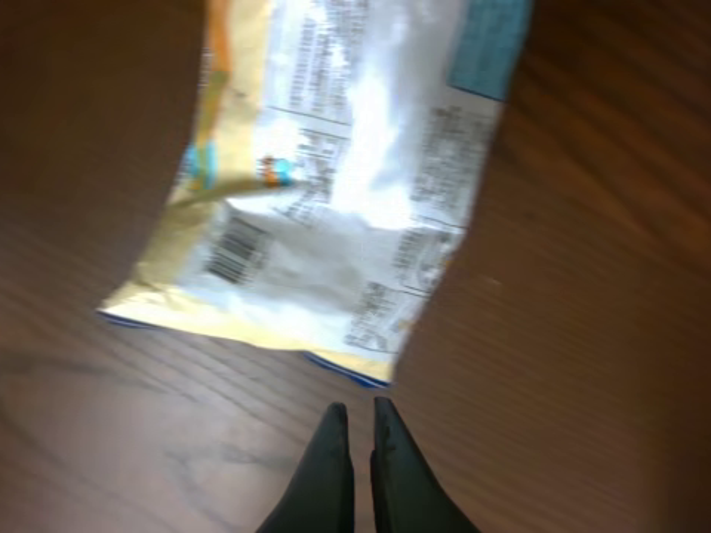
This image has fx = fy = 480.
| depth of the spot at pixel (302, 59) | 17.1 cm |
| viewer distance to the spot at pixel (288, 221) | 19.9 cm |
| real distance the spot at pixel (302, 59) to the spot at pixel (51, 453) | 24.5 cm |
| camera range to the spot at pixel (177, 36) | 20.7 cm |
